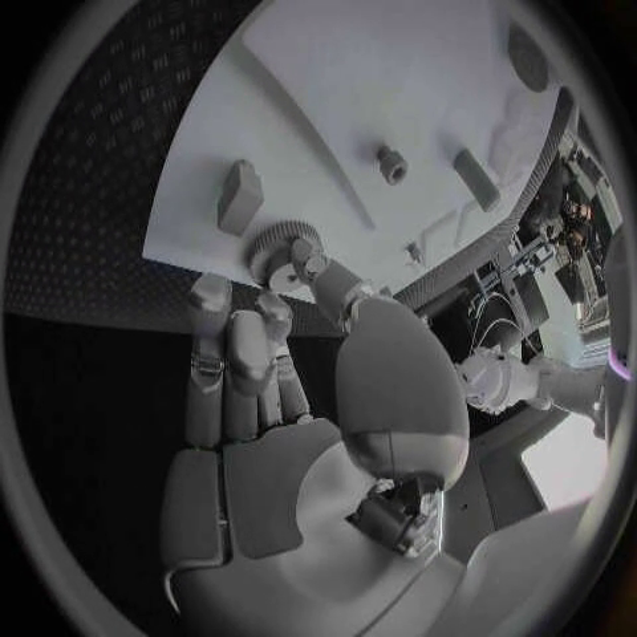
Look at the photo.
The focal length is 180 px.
Where along the depth axis is the toothed gear at column 275, row 247, counting from the camera in metres?

~0.119m

depth from camera for the spot at column 405, row 258
I need it in metres.

~0.230m

From this vantage point, how far off is the spot at column 392, row 232 in metres?

~0.167m

Which one is closer to the lens, the spot at column 211, row 267 or the spot at column 179, row 205, in this image?

The spot at column 179, row 205

